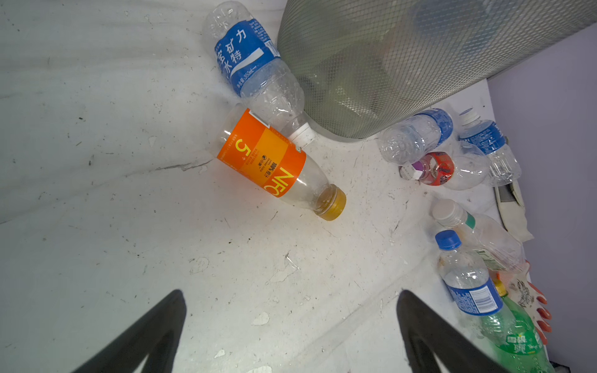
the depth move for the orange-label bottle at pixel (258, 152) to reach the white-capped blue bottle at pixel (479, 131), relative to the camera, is farther
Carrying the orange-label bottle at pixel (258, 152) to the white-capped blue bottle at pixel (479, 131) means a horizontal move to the right in the frame.
